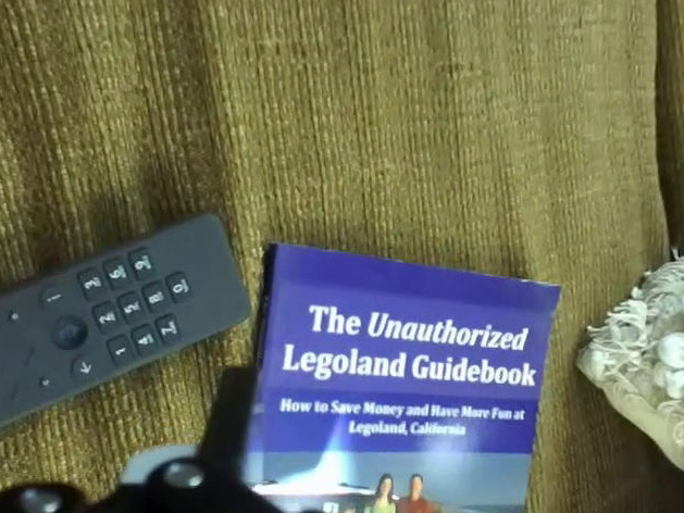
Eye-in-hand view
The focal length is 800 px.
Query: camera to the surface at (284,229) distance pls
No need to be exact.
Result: 0.34 meters
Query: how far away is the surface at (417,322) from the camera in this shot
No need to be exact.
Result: 0.36 meters
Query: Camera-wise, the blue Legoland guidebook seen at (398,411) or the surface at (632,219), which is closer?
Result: the blue Legoland guidebook seen at (398,411)
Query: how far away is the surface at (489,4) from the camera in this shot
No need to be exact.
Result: 0.39 meters
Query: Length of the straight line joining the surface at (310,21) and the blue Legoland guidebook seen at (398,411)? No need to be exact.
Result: 0.17 meters
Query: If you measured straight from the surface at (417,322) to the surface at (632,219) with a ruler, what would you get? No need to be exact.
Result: 0.17 meters
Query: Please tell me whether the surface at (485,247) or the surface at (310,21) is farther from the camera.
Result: the surface at (485,247)
